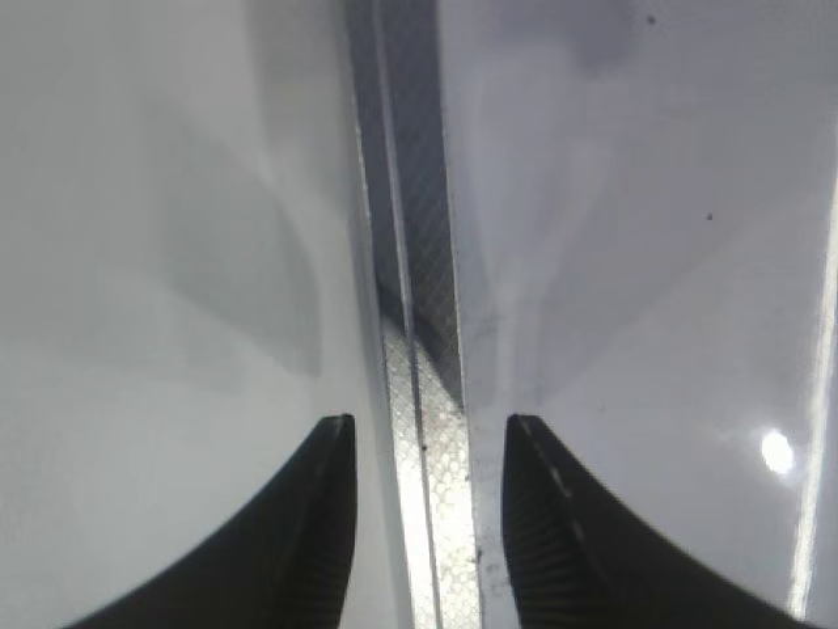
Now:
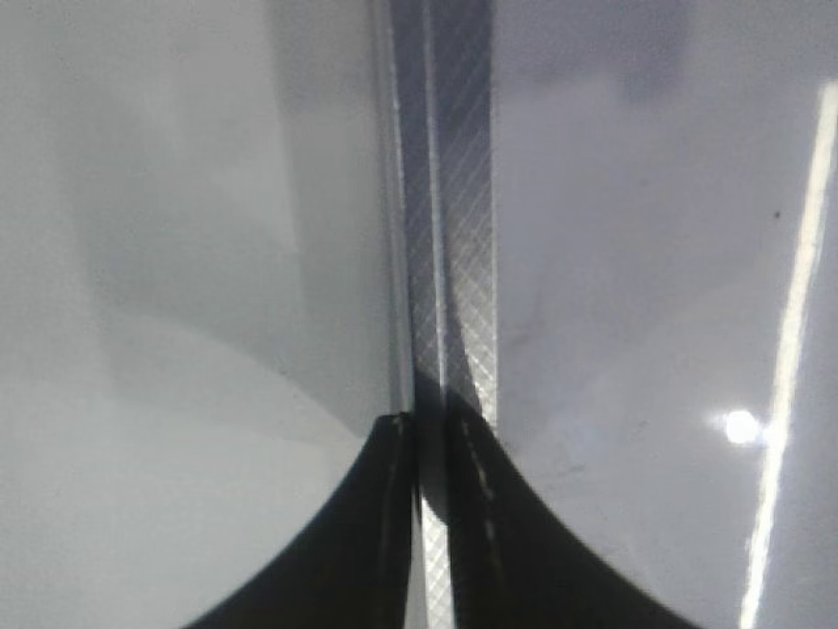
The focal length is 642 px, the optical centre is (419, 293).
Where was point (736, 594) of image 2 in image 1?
hidden
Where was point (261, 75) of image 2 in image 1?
[250, 108]
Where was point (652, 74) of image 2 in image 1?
[582, 100]
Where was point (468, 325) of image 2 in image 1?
[432, 321]
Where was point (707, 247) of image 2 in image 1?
[643, 249]
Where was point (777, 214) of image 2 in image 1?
[704, 219]
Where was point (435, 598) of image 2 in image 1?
[414, 572]
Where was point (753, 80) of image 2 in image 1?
[672, 104]
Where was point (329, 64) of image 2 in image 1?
[306, 99]
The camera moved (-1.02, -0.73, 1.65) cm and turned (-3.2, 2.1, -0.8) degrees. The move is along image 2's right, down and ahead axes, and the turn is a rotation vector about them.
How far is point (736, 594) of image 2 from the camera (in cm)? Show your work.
Match in image 1: hidden, so can't triangulate
Depth ≈ 14.9 cm
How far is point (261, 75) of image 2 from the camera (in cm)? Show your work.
Match in image 1: (250, 108)
Lens distortion: small
Corrected for the turn = (250, 108) rotated by (3.2, -2.1, 0.8) degrees = (224, 64)
Disparity in x = 224 - 261 = -37 px
Pixels from centre = 224 - 419 = -195 px
Depth = (focal length * move right - pixels from centre * move ahead) / disparity = (642 * (-1.02) - (-195) * 1.65) / (-37) = (-654.84 - (-321.75)) / (-37) = -333.09 / (-37) = 9.0 cm
